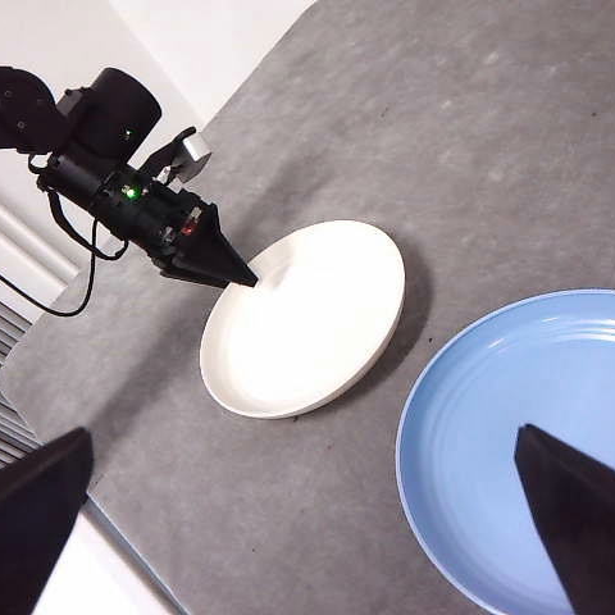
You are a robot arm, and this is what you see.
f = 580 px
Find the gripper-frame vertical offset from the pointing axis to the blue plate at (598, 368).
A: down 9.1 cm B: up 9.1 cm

A

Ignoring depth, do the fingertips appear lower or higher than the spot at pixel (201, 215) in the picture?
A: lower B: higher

A

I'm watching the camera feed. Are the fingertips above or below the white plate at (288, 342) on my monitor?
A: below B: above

A

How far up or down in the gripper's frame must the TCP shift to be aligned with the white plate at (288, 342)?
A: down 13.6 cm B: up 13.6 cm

A

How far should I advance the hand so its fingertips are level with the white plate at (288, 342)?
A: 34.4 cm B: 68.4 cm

A

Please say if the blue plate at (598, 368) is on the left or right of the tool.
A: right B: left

A

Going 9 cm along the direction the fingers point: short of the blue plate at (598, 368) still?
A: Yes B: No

A

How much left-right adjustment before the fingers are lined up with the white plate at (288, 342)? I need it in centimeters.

Left 1.3 cm.

